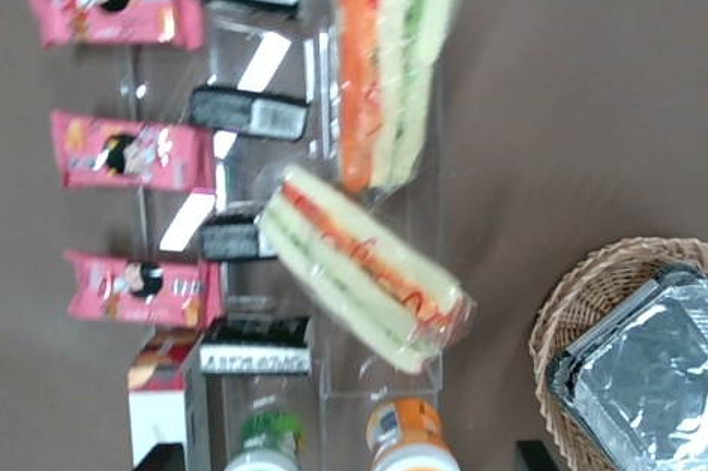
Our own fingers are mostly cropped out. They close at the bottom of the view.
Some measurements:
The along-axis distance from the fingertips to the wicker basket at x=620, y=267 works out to 34 centimeters.
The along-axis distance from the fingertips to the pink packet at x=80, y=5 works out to 28 centimeters.
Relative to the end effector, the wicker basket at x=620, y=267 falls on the right.
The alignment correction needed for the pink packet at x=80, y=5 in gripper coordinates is 21 centimeters to the left and 19 centimeters up.
